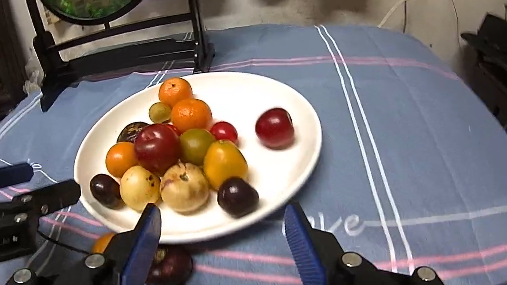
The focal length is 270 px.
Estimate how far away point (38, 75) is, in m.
1.22
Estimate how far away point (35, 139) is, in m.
0.37
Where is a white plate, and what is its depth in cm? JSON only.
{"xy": [236, 99], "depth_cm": 33.5}
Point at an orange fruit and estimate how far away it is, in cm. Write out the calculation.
Position in the image: (176, 89)
Edge pixels: (158, 99), (189, 83)
Span in pixels = sqrt((189 - 158)^2 + (99 - 83)^2) = 35 px
Physical span ≈ 4.4 cm
Depth = focal length * physical span / span in pixels = 270 * 4.4 / 35 = 33.9 cm
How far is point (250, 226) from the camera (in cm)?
20.3
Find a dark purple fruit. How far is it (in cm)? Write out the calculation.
Position in the image: (239, 199)
Edge pixels: (224, 210), (249, 185)
Span in pixels = sqrt((249 - 224)^2 + (210 - 185)^2) = 35 px
Physical span ≈ 2.7 cm
Depth = focal length * physical span / span in pixels = 270 * 2.7 / 35 = 20.8 cm
